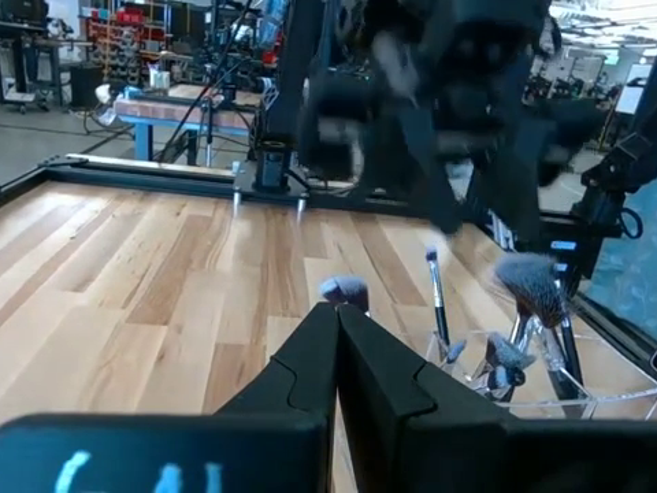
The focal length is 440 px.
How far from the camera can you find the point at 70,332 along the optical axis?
14.20 inches

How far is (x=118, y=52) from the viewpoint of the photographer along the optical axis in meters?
4.003

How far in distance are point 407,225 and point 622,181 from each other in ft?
1.273

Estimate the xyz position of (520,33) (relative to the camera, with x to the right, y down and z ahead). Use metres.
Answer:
(0.107, -0.119, 0.255)

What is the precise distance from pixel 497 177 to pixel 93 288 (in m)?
0.377

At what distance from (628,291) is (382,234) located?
2.348 m

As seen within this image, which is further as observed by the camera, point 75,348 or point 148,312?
point 148,312

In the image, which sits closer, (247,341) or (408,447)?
(408,447)

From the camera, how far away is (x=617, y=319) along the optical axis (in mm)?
2504

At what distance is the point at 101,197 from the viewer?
2.149 ft

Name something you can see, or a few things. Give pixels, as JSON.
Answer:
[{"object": "container", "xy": [518, 359]}]

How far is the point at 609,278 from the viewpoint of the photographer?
8.429ft

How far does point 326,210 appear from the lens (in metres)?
0.750

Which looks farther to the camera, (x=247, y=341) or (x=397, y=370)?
(x=247, y=341)

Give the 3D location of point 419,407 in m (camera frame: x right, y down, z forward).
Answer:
(0.012, 0.022, 0.061)

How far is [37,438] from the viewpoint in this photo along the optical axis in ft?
0.107

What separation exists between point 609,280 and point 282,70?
257.3cm

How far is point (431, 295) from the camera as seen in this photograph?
52.3 centimetres
